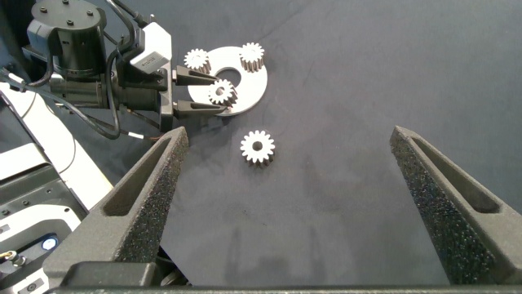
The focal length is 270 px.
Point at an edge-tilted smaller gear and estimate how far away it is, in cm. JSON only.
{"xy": [196, 57], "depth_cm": 43.7}
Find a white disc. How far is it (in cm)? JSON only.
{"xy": [223, 56], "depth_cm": 46.8}
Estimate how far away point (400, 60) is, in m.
0.460
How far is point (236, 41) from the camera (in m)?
0.495
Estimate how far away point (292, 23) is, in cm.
50.2
